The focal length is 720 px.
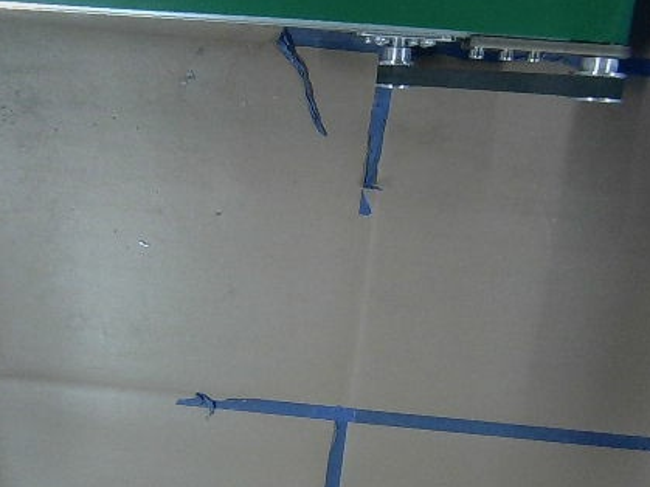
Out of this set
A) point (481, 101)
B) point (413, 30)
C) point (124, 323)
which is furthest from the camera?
point (124, 323)

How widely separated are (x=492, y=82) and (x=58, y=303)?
11.95 inches

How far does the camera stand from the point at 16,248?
18.23 inches

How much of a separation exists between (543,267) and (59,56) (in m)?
0.328

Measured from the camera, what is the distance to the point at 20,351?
47.8cm

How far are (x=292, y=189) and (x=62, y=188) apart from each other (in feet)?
0.480

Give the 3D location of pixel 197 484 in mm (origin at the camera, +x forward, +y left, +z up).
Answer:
(500, 90, -172)

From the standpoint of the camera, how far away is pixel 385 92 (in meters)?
0.444

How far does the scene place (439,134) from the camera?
1.476ft

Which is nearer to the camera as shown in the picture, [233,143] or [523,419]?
[233,143]

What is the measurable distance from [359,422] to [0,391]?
9.80 inches

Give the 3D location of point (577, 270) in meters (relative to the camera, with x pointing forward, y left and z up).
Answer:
(0.469, -0.161, -0.018)

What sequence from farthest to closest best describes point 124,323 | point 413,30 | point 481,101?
1. point 124,323
2. point 481,101
3. point 413,30

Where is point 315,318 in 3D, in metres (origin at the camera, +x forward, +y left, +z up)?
(0.474, 0.006, -0.050)

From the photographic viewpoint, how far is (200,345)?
18.81 inches

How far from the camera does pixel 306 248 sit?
1.524 ft

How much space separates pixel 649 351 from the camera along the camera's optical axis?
1.576 ft

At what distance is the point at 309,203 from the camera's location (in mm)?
458

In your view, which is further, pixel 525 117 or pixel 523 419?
pixel 523 419

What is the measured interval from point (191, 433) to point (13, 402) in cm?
12.6

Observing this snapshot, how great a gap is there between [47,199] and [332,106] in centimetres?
19.0

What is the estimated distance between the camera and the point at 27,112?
44.5cm
